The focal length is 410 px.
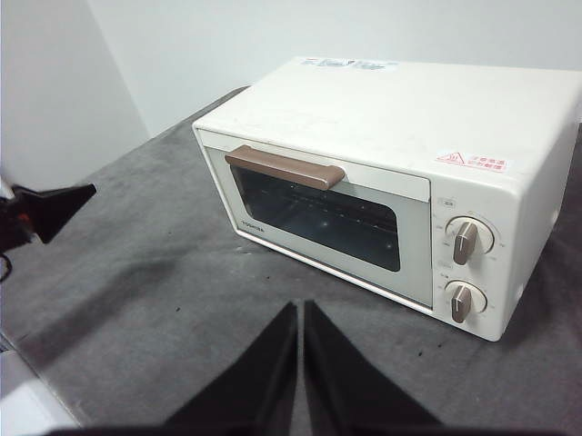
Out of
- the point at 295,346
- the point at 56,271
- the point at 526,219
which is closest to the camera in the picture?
the point at 295,346

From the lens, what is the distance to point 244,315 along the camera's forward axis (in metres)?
0.505

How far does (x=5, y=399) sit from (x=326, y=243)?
0.417 m

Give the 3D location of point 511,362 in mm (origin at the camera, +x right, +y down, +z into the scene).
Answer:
(204, 141, 396)

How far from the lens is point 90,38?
1.365 meters

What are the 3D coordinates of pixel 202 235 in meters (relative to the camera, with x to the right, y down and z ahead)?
(-0.152, 0.030, 0.647)

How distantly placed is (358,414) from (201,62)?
1.209m

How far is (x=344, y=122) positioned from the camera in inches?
16.08

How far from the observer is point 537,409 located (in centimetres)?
35.9

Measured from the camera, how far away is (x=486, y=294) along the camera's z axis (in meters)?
0.355

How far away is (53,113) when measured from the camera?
1399mm

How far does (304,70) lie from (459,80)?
20.2 cm

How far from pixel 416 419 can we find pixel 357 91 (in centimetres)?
43.0

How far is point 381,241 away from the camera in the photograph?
409 mm

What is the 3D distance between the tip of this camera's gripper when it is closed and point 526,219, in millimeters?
260

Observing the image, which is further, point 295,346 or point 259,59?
point 259,59

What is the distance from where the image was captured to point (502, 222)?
0.985ft

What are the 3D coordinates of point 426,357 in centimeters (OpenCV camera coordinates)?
(12.9, 14.3, 41.7)

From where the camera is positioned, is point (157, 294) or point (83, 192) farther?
point (157, 294)

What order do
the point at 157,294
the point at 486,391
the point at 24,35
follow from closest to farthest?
the point at 486,391, the point at 157,294, the point at 24,35

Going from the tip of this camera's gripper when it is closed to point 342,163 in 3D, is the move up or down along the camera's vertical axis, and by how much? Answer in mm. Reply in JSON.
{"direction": "up", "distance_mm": 78}

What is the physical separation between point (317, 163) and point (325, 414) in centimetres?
31.6

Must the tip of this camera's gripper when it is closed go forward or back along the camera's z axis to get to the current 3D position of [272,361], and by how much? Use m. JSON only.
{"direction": "back", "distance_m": 0.037}

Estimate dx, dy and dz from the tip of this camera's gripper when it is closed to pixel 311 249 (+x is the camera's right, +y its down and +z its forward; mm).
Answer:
(15, 11, 384)

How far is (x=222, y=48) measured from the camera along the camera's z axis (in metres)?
1.057

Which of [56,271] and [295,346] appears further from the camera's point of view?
[56,271]

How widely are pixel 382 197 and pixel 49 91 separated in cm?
139.8
